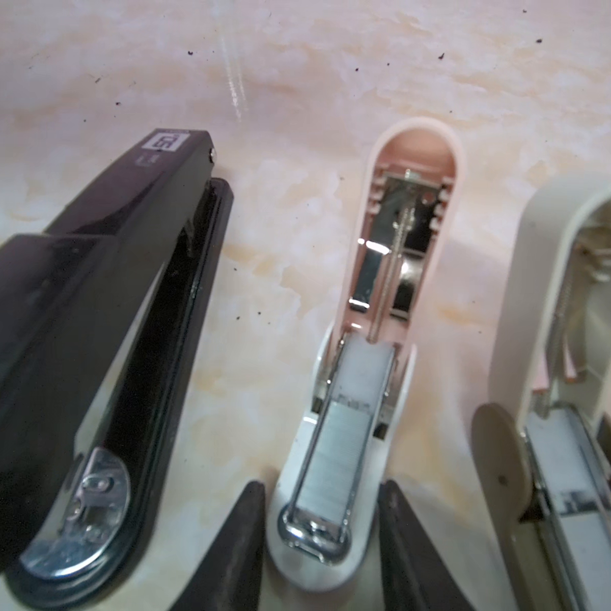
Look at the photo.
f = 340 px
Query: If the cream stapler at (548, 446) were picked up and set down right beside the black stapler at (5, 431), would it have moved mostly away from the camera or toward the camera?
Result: toward the camera
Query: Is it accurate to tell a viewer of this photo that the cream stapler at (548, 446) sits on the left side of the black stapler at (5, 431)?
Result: no
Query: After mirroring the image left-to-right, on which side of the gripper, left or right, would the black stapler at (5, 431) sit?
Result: right
